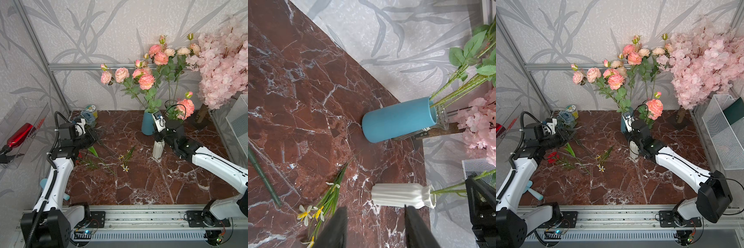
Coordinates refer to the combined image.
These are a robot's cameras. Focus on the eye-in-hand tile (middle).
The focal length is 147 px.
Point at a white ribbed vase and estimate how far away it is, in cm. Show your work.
Position in the image: (397, 196)
Edges: (403, 183), (403, 207)
Apparent size = 207 − 183 = 24 px
Real size ≈ 6.4 cm
Distance = focal length × real size / apparent size = 147 × 6.4 / 24 = 39.2 cm
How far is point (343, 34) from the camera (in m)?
0.46
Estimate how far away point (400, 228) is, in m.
0.54
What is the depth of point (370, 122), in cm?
45.2
